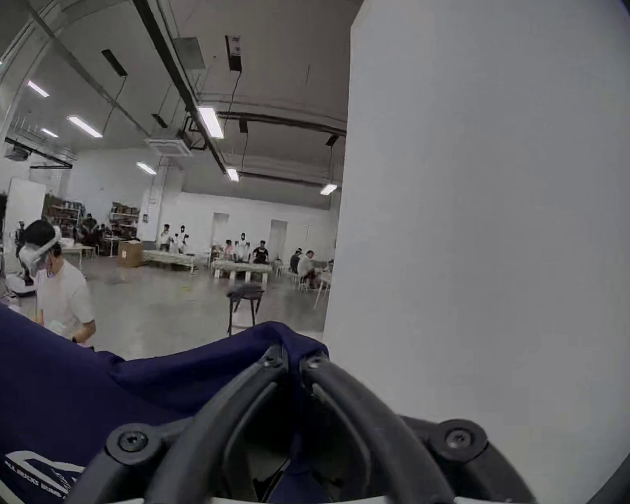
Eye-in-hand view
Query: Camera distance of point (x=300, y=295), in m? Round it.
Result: Roughly 6.19 meters.
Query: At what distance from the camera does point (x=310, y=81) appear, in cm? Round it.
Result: About 454 centimeters from the camera.
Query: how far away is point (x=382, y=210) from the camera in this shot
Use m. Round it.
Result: Its depth is about 0.80 meters.
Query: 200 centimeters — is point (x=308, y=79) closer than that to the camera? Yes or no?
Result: No.
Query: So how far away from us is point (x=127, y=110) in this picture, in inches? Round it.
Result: Roughly 193 inches from the viewpoint.
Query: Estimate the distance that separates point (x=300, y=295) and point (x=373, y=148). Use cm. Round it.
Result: 557 centimeters
